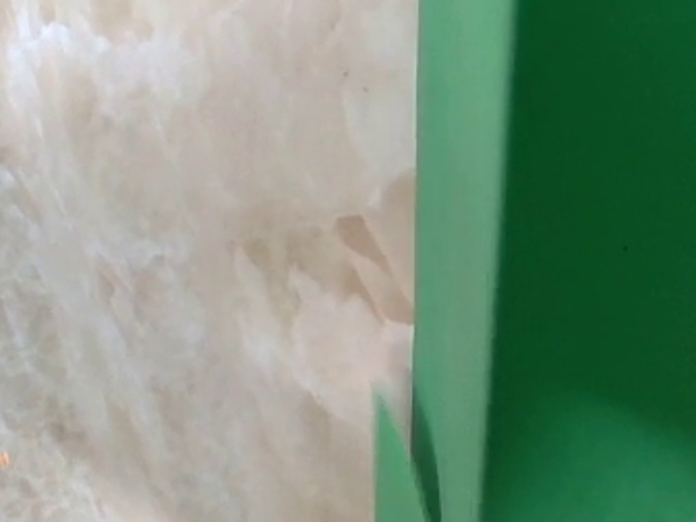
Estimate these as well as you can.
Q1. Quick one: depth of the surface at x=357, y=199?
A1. 14.7 cm

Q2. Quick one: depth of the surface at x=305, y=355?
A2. 17.5 cm

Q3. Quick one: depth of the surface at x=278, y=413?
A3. 19.1 cm

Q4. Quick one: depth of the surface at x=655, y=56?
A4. 8.7 cm

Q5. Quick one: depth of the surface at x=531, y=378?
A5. 10.8 cm

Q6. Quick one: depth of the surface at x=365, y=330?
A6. 15.5 cm

